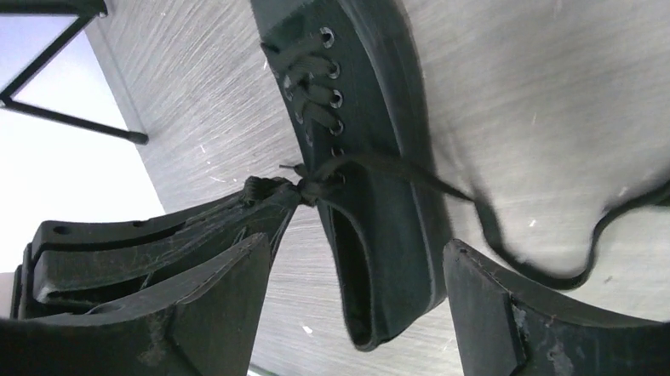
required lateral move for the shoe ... left
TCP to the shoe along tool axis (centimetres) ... 11
